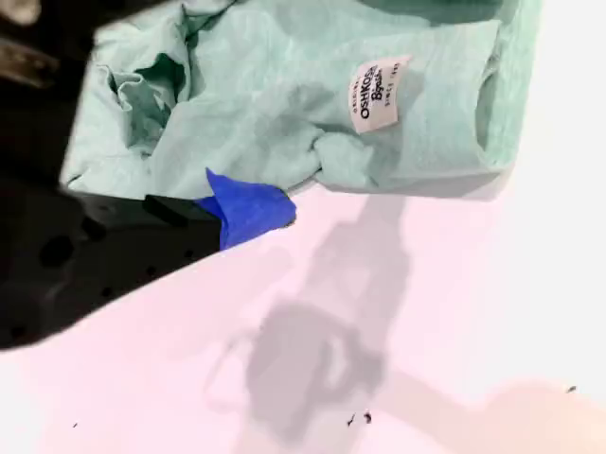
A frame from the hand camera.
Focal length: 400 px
Tell me the distance between the camera and the spot at 210,332. Answer in a sentence.
Measured from the camera, the spot at 210,332 is 18.3cm away.
Which is the closer of the two, the spot at 474,227 or the spot at 198,324? Answer in a sentence.
In the depth comparison of the spot at 474,227 and the spot at 198,324, the closer one is the spot at 474,227.
Which lies at the greater depth: the spot at 519,305 or the spot at 225,373? Answer in a sentence.
Comparing the spot at 225,373 and the spot at 519,305, the more distant object is the spot at 225,373.
